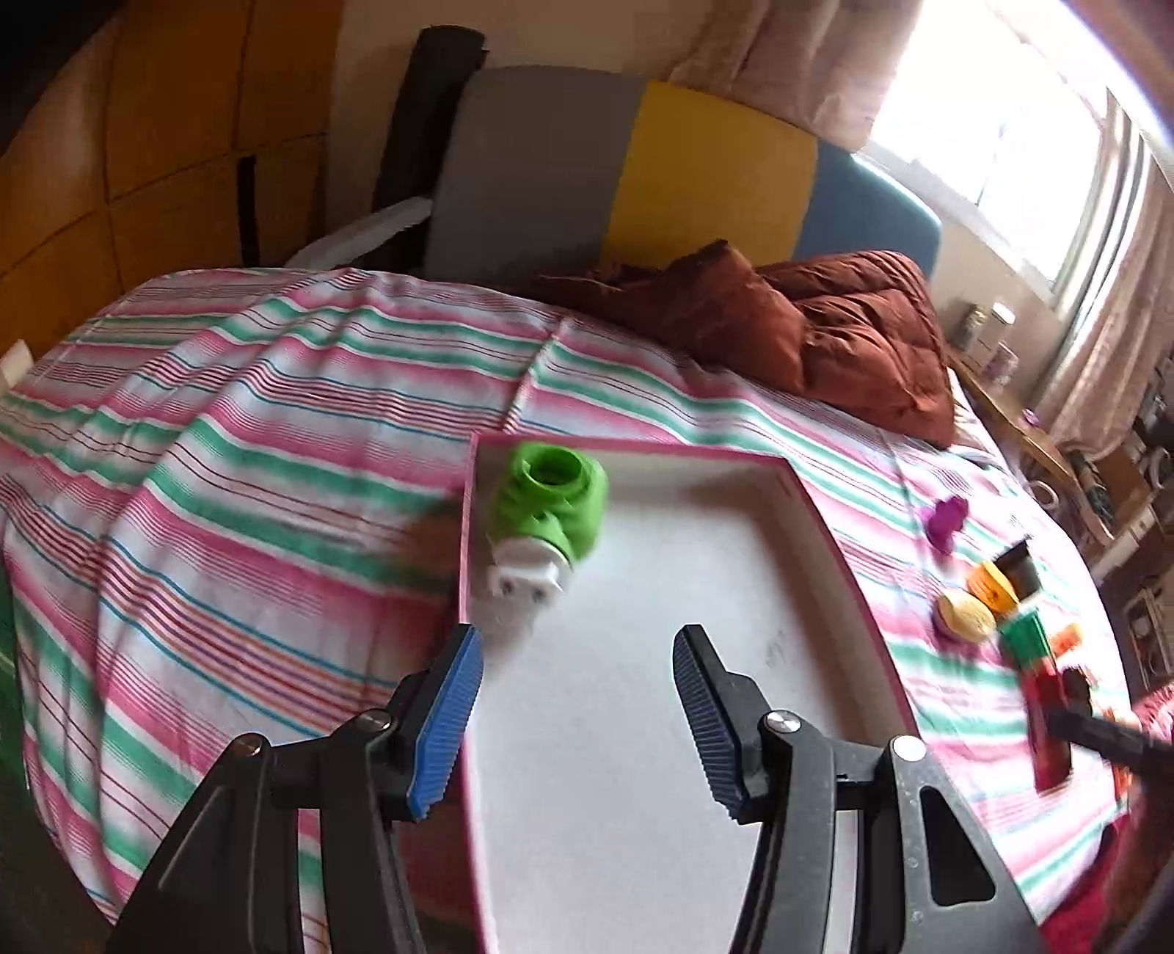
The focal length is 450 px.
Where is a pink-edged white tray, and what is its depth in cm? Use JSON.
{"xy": [601, 839], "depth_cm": 13.0}
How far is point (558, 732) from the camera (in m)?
0.156
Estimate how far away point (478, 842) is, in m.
0.116
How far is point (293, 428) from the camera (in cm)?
24.0
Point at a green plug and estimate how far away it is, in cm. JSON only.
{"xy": [552, 498], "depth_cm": 18.4}
